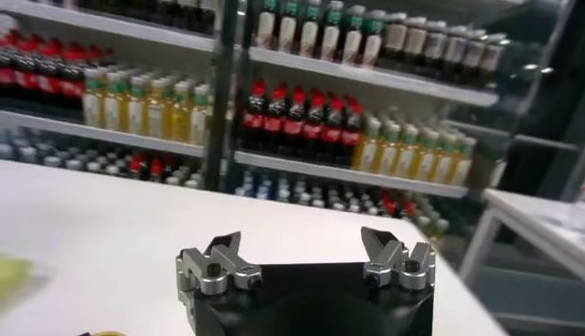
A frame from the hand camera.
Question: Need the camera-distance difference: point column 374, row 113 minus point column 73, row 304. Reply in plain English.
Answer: With point column 73, row 304 set to zero depth, point column 374, row 113 sits at 38.4in.

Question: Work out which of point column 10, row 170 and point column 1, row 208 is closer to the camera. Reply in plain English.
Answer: Between point column 10, row 170 and point column 1, row 208, the one closer to the camera is point column 1, row 208.

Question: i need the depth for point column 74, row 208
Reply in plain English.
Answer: The estimated depth of point column 74, row 208 from the camera is 18.1in.

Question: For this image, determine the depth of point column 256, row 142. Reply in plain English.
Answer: The estimated depth of point column 256, row 142 from the camera is 43.2in.

